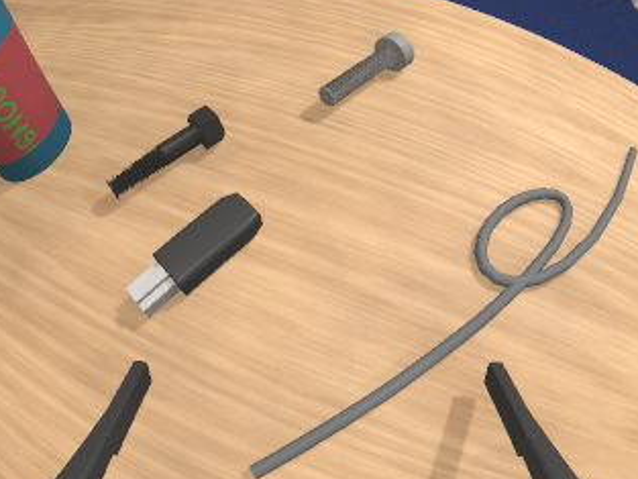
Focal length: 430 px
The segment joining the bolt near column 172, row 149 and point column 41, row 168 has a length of 2.8 inches.
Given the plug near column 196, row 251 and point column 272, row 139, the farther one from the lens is point column 272, row 139.
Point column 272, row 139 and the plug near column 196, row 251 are 2.5 inches apart.
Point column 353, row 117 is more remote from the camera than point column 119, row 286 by 1.6 inches.
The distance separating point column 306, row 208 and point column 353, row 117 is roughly 2.1 inches.
